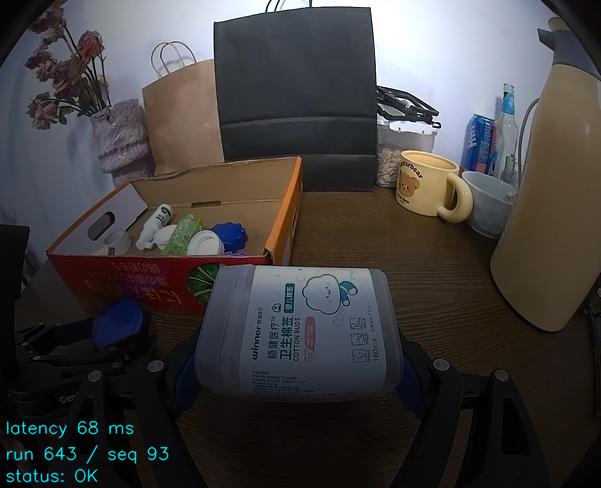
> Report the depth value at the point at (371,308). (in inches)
3.6
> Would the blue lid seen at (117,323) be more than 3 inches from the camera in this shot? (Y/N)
Y
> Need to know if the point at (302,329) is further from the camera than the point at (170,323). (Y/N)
N
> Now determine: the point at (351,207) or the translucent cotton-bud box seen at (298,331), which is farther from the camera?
point at (351,207)
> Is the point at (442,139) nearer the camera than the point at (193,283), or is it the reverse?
point at (193,283)
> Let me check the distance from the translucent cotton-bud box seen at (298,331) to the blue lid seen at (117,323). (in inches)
7.4
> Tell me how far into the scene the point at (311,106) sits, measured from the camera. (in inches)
12.3
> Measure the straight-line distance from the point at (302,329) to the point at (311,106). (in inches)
13.1
